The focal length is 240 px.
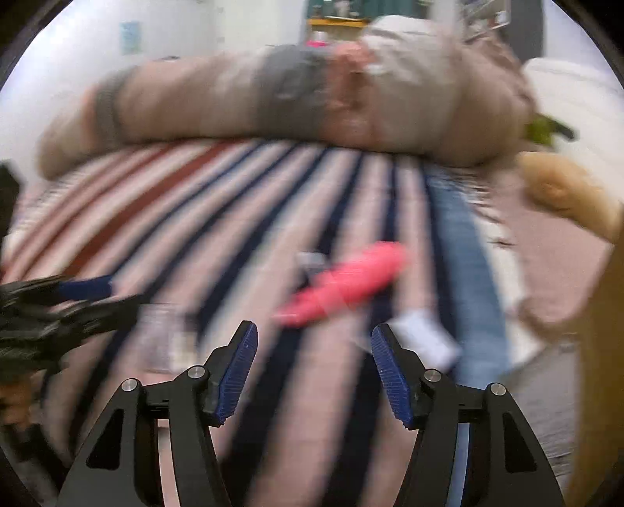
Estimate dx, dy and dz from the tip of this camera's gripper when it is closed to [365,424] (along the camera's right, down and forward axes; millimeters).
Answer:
(35, 68, 1)

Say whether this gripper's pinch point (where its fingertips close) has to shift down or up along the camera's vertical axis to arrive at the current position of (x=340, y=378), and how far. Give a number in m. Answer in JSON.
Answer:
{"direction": "down", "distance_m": 0.041}

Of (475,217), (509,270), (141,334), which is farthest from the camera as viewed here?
(475,217)

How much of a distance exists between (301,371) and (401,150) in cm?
49.8

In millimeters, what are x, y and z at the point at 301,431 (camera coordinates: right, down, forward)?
(-6, 104, 126)

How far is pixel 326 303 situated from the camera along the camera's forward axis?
18.2cm

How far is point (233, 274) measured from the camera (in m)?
0.21

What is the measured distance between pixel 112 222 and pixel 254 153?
0.30 meters

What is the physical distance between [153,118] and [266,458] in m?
0.69

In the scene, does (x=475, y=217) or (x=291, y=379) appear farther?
(x=475, y=217)

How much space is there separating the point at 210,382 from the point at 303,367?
9.8 centimetres

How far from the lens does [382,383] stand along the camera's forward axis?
0.496 ft

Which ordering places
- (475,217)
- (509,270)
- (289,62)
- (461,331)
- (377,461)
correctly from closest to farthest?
(377,461)
(461,331)
(509,270)
(475,217)
(289,62)

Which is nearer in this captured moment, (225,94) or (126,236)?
(126,236)

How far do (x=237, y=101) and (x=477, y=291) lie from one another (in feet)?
1.76

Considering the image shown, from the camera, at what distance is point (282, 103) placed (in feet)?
1.33

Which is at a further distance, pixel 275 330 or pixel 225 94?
pixel 225 94

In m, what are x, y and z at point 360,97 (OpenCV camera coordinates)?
(0.098, -0.338, 0.388)

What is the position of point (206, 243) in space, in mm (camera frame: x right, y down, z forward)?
(-112, -24, 238)

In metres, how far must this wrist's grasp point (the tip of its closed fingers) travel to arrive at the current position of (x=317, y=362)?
0.05

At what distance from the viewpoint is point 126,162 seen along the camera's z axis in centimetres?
41.1

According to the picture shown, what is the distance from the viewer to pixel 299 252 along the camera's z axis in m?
0.24

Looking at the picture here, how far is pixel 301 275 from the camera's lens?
21.7 centimetres

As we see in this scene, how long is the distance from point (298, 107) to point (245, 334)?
18.52 inches

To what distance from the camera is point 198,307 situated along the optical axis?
18.5 cm

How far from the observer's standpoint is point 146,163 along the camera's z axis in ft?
1.30

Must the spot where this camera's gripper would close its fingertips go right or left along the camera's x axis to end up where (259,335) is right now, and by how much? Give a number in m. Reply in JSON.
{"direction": "left", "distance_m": 0.040}
